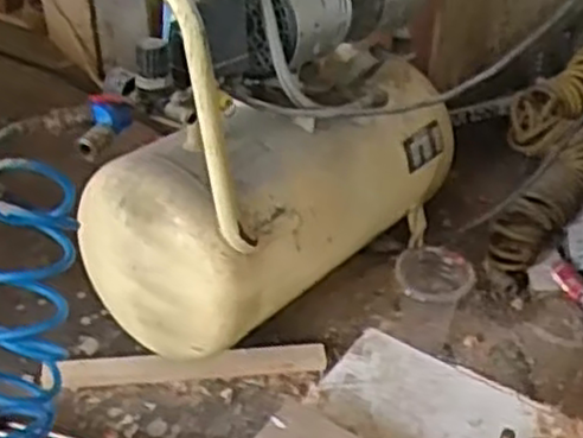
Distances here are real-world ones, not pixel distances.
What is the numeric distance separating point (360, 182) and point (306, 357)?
8.38 inches

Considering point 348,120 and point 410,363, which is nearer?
point 410,363

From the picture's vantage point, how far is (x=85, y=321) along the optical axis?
1.095 m

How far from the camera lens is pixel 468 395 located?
72.1cm

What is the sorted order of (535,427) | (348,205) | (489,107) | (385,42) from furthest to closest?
(489,107) > (385,42) > (348,205) > (535,427)

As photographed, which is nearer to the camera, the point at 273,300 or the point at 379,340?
the point at 379,340

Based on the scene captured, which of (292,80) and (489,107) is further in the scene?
(489,107)

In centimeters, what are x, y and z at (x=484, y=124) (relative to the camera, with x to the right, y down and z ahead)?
(28.3, -13.9, 129.7)

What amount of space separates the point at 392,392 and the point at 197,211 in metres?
0.259

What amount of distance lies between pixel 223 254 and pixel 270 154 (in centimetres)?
13.9

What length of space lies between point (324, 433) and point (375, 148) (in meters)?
0.448

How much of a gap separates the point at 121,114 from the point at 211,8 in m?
0.131

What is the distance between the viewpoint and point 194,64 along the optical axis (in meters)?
0.734

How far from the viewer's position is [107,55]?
141.8cm

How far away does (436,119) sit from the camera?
43.79 inches

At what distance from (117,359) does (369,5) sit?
491 millimetres

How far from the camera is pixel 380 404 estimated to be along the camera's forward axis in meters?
0.709

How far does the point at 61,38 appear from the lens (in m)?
1.500

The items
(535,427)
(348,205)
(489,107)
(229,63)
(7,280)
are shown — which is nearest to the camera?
(535,427)

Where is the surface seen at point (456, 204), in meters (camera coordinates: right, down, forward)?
(0.246, -0.021, 1.314)

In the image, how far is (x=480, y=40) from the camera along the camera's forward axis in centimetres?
129.4

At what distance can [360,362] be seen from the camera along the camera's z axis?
29.13 inches

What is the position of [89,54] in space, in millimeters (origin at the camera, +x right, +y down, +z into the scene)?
(-328, -268, 1446)
